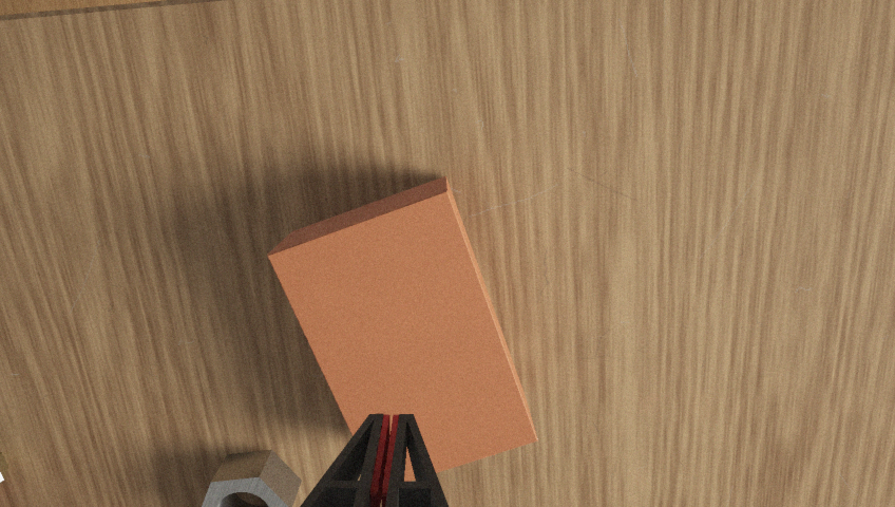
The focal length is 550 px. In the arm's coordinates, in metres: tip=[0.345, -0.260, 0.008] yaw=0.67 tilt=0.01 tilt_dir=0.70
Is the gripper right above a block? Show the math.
Block: pixel (406, 324)
Where the gripper would land: (405, 328)
Offset right in the image ≈ 0.001 m
Offset up in the image ≈ 0.002 m
Image right, in the arm's axes = (cos(yaw), sin(yaw)) = (cos(0.67), sin(0.67)) = (0.784, 0.621)
Image up, in the arm's axes = (-sin(yaw), cos(yaw)) = (-0.621, 0.784)
Move = offset right * image right + offset up * image up = 0.001 * (0.784, 0.621) + 0.002 * (-0.621, 0.784) = (0.000, 0.002) m
New position = tip + move = (0.345, -0.260) + (0.000, 0.002) = (0.345, -0.258) m
Length of the move = sqrt(0.000^2 + 0.002^2) = 0.002 m
Lined up (within 0.02 m)? 0.002 < 0.02, so yes
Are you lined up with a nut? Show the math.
Nut: pixel (253, 479)
Where the gripper would land: (405, 328)
Offset right in the image ≈ -0.058 m
Offset up in the image ≈ -0.068 m
Image right, in the arm's axes = (cos(yaw), sin(yaw)) = (cos(0.67), sin(0.67)) = (0.784, 0.621)
Image up, in the arm's axes = (-sin(yaw), cos(yaw)) = (-0.621, 0.784)
Move = offset right * image right + offset up * image up = -0.058 * (0.784, 0.621) + (-0.068) * (-0.621, 0.784) = (-0.003, -0.089) m
New position = tip + move = (0.345, -0.260) + (-0.003, -0.089) = (0.342, -0.349) m
Length of the move = sqrt((-0.003)^2 + (-0.089)^2) = 0.089 m
Lined up (within 0.02 m)? 0.089 >= 0.02, so no
